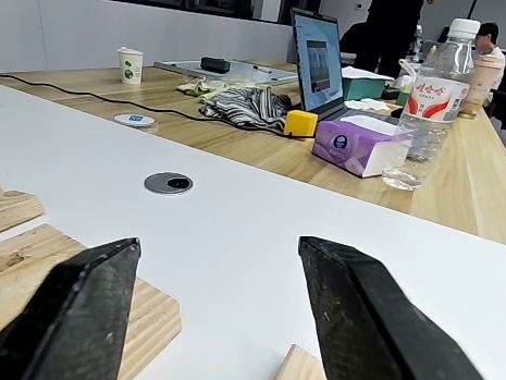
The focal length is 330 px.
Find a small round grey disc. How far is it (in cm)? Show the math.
Location: (162, 182)
Opposite edges: (145, 183), (193, 183)
Size in pixels = 193 - 145 = 48 px
Physical size ≈ 5.9 cm
Distance from the camera = focal length · physical size / size in pixels = 330 · 5.9 / 48 = 40.6 cm
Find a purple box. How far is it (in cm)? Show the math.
Location: (358, 144)
Opposite edges: (316, 130), (404, 159)
Size in pixels = √((404 - 316)² + (159 - 130)²) = 93 px
Physical size ≈ 15.6 cm
Distance from the camera = focal length · physical size / size in pixels = 330 · 15.6 / 93 = 55.4 cm
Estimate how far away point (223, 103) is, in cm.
75.1
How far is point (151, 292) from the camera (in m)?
0.217
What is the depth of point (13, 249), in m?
0.235
